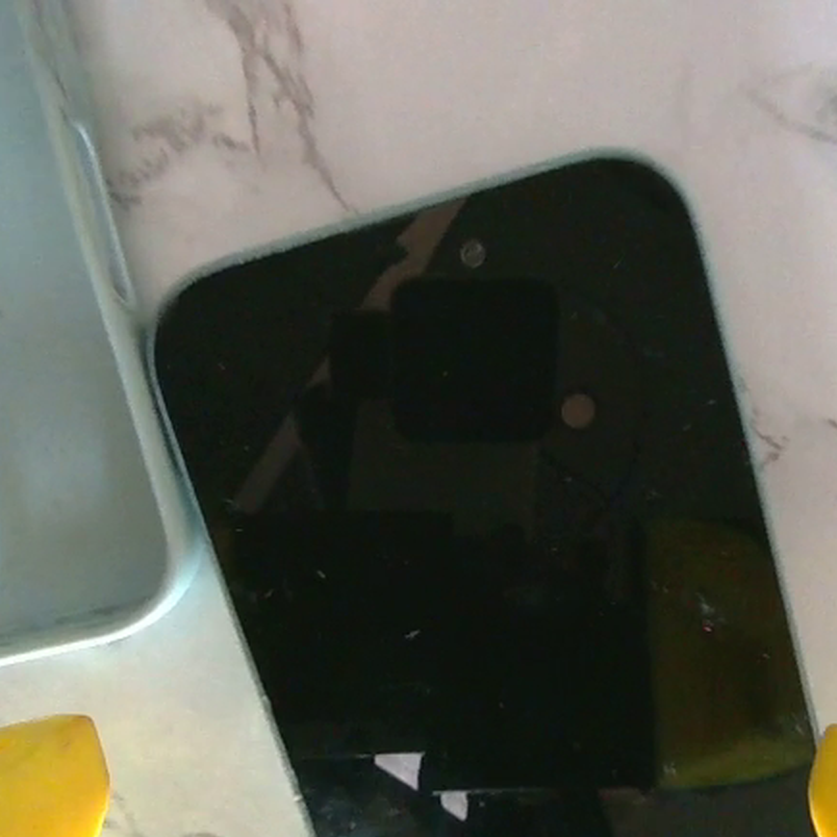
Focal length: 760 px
claw alignment to the phone located at 476,558: Right: 0.2 centimeters, then up: 2.0 centimeters
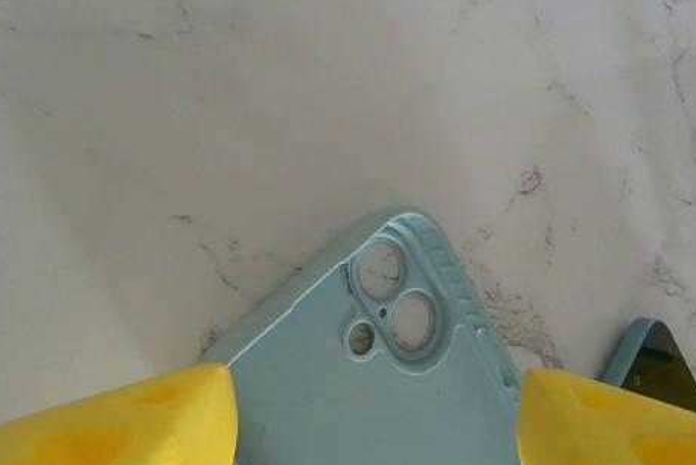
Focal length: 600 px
claw alignment to the pale blue case located at 361,445: Left: 0.4 centimeters, then down: 4.8 centimeters
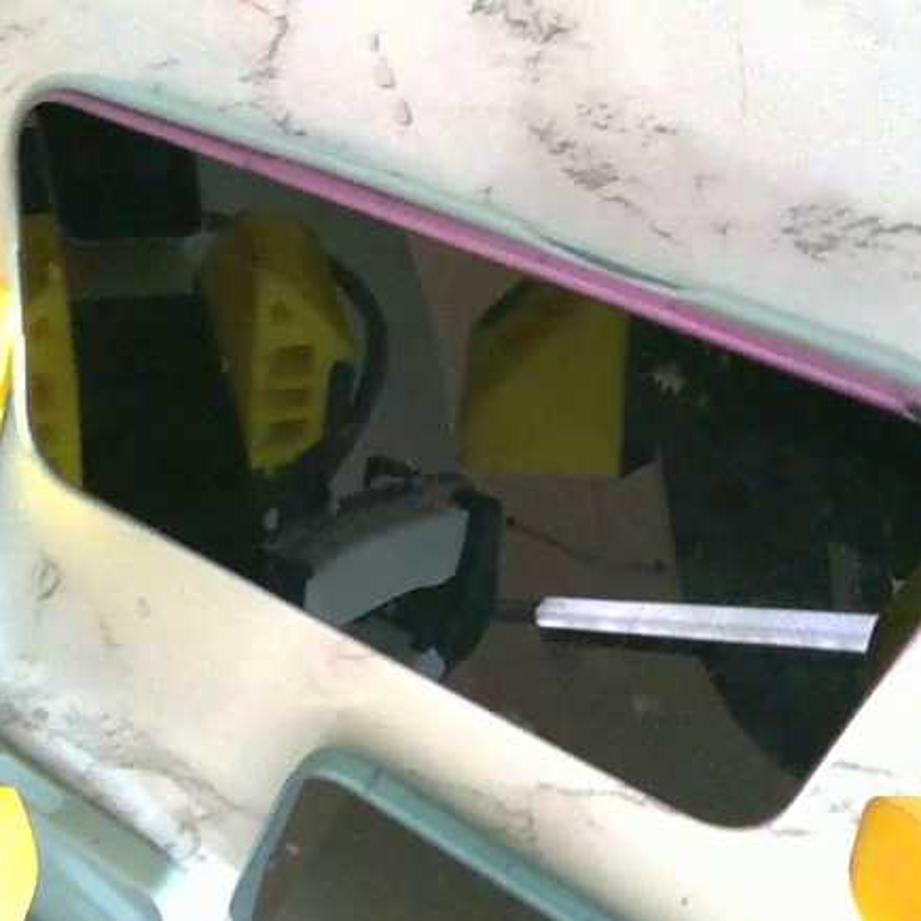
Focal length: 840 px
claw alignment to the phone located at 608,488: Right: 2.2 centimeters, then up: 2.8 centimeters
